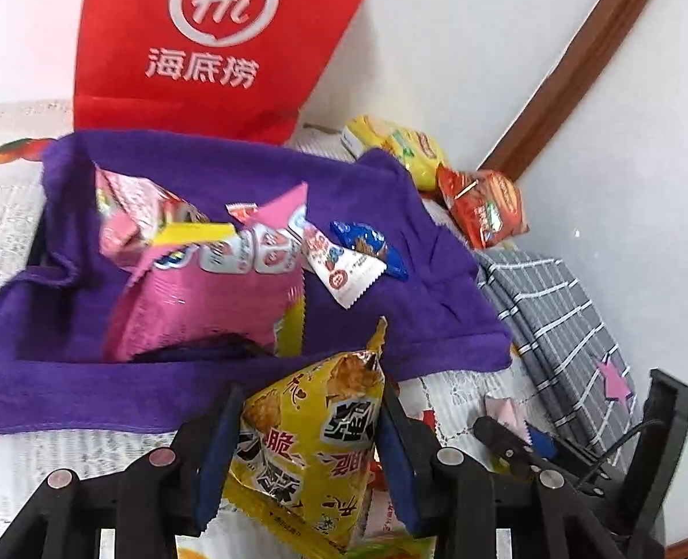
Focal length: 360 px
what's the real distance point (445, 489) to point (333, 224)
(A) 55.8 in (B) 17.8 in (C) 31.5 in (D) 10.0 in
(D)
Based on this photo, what's the distance between point (157, 89) and point (269, 218)?
(A) 14.9 in (B) 7.9 in (C) 28.1 in (D) 4.2 in
(B)
Which of point (333, 224) and point (495, 89) is at the greater distance from the camera?
(A) point (495, 89) (B) point (333, 224)
(A)
